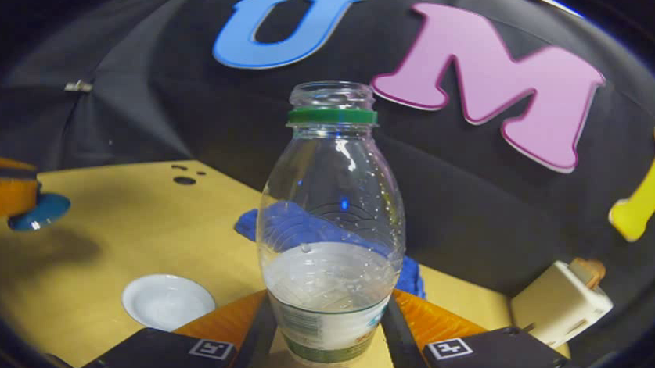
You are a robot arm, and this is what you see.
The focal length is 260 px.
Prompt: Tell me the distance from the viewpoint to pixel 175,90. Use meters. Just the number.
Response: 0.442

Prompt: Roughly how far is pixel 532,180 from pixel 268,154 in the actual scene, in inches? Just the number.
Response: 21.9

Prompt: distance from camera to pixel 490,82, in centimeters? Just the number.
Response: 32.6

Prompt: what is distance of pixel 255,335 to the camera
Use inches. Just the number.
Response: 3.3

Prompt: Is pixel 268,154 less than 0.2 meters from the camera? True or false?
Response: false

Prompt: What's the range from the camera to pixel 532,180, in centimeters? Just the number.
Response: 35.5

